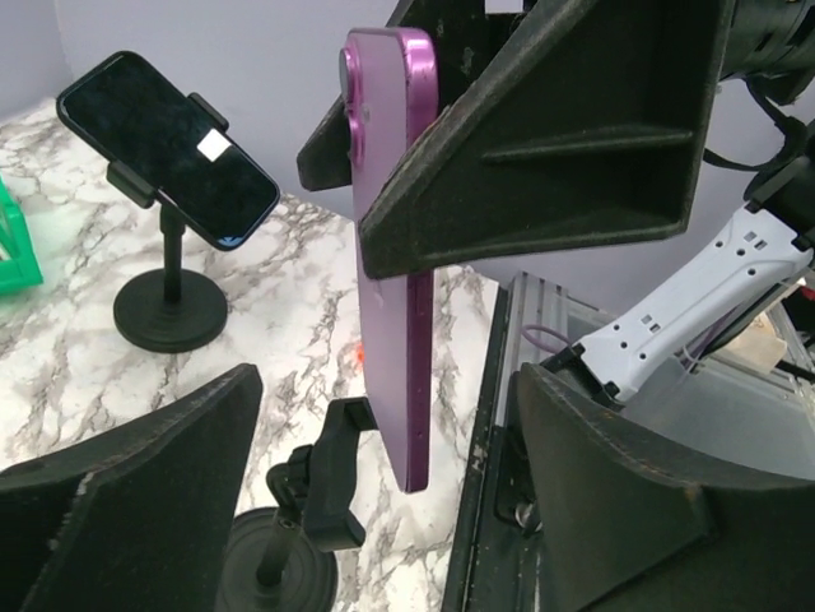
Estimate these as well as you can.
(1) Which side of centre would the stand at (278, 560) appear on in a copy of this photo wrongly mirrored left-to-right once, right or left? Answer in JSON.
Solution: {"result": "right"}
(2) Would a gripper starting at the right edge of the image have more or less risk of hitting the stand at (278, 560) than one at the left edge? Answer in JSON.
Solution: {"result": "less"}
